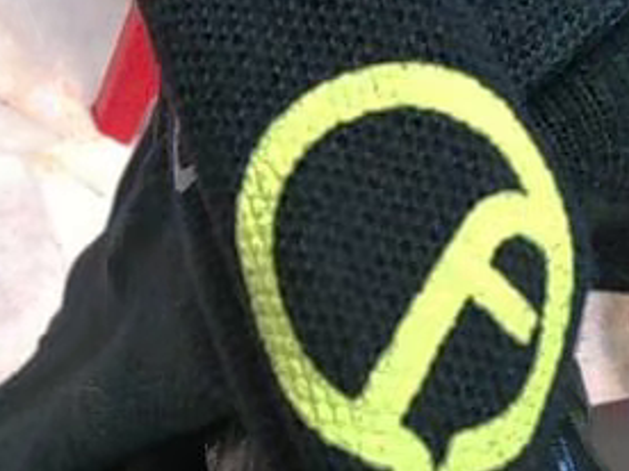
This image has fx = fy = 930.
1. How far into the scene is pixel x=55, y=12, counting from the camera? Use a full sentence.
Measured from the camera, pixel x=55, y=12 is 109.6 cm away.
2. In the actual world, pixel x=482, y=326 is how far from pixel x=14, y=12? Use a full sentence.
As the crow flies, pixel x=482, y=326 to pixel x=14, y=12 is 111.0 cm.
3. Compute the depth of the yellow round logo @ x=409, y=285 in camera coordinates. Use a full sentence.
The distance from the camera to the yellow round logo @ x=409, y=285 comes out to 5.7 cm.
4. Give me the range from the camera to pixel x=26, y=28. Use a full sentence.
Pixel x=26, y=28 lies at roughly 106.8 cm from the camera.
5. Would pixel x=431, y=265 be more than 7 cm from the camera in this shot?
No
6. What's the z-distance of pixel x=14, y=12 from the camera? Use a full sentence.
The camera sees pixel x=14, y=12 at a depth of 107.5 cm.
